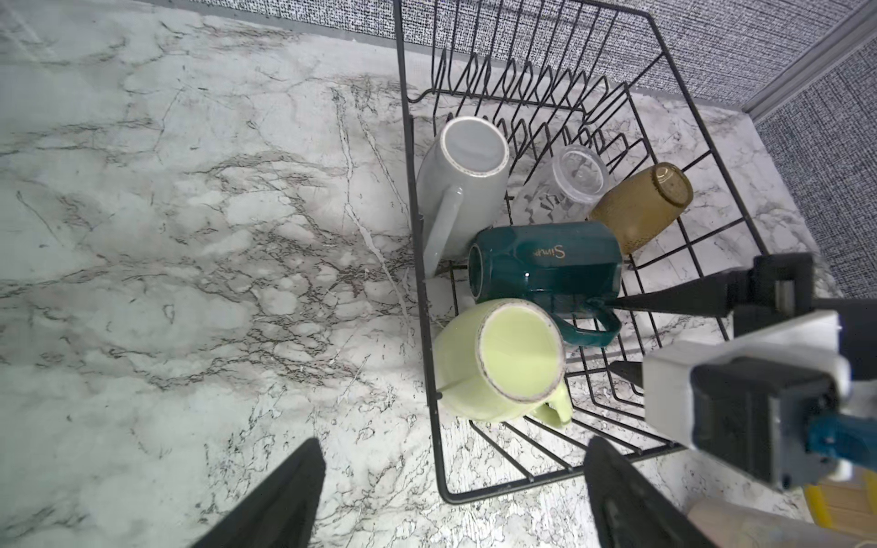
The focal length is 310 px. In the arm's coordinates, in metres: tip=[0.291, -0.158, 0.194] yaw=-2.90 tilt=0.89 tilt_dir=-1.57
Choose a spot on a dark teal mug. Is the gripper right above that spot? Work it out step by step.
Dark teal mug: pixel (555, 265)
Spot straight below the gripper: (389, 428)
Offset right in the image ≈ 0.093 m
Offset up in the image ≈ 0.097 m
Image right, in the arm's axes = (cos(yaw), sin(yaw)) = (cos(-2.90), sin(-2.90)) = (-0.971, -0.239)
Image up, in the arm's axes = (-sin(yaw), cos(yaw)) = (0.239, -0.971)
Move = offset right · image right + offset up · image up = 0.093 · (-0.971, -0.239) + 0.097 · (0.239, -0.971) = (-0.067, -0.116) m
New position = tip + move = (0.291, -0.158) + (-0.067, -0.116) = (0.224, -0.274) m
Distance to move = √((-0.067)² + (-0.116)²) = 0.134 m
Lined up (within 0.02 m)? 0.134 ≥ 0.02, so no
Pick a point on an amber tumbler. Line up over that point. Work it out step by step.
Amber tumbler: pixel (650, 198)
Spot straight below the gripper: (389, 428)
Offset right in the image ≈ 0.232 m
Offset up in the image ≈ 0.192 m
Image right, in the arm's axes = (cos(yaw), sin(yaw)) = (cos(-2.90), sin(-2.90)) = (-0.971, -0.239)
Image up, in the arm's axes = (-sin(yaw), cos(yaw)) = (0.239, -0.971)
Move = offset right · image right + offset up · image up = 0.232 · (-0.971, -0.239) + 0.192 · (0.239, -0.971) = (-0.179, -0.242) m
New position = tip + move = (0.291, -0.158) + (-0.179, -0.242) = (0.112, -0.400) m
Distance to move = √((-0.179)² + (-0.242)²) = 0.301 m
Lined up already (within 0.02 m)? 0.301 ≥ 0.02, so no
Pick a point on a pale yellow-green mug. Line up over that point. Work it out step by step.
Pale yellow-green mug: pixel (498, 371)
Spot straight below the gripper: (389, 428)
Offset right in the image ≈ 0.041 m
Offset up in the image ≈ 0.030 m
Image right, in the arm's axes = (cos(yaw), sin(yaw)) = (cos(-2.90), sin(-2.90)) = (-0.971, -0.239)
Image up, in the arm's axes = (-sin(yaw), cos(yaw)) = (0.239, -0.971)
Move = offset right · image right + offset up · image up = 0.041 · (-0.971, -0.239) + 0.030 · (0.239, -0.971) = (-0.033, -0.039) m
New position = tip + move = (0.291, -0.158) + (-0.033, -0.039) = (0.258, -0.197) m
Distance to move = √((-0.033)² + (-0.039)²) = 0.051 m
Lined up already (within 0.02 m)? 0.051 ≥ 0.02, so no
